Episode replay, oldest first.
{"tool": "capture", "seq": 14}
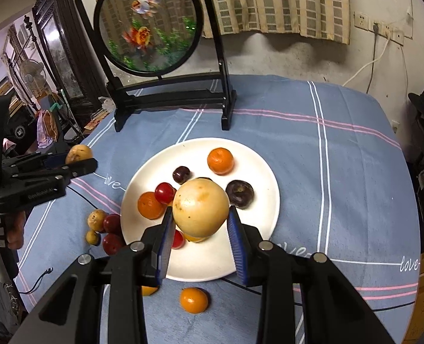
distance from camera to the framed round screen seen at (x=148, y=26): 302 millimetres
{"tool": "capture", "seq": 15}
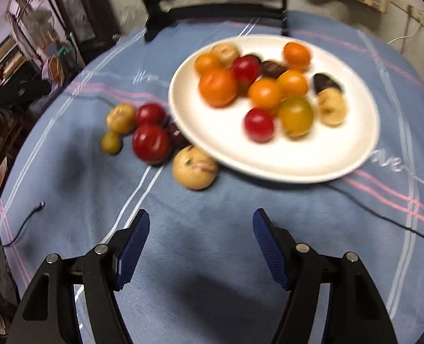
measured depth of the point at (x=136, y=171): 191 millimetres
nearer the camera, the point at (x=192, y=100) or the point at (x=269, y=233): The point at (x=269, y=233)
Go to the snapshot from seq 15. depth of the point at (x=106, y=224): 164 millimetres
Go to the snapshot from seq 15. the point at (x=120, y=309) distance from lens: 121 millimetres
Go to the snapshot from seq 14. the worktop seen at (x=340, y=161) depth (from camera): 279 millimetres
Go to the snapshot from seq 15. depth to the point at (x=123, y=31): 1021 millimetres
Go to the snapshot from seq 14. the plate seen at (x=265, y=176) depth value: 284 millimetres
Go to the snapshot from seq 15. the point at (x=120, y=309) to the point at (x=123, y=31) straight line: 1659 millimetres
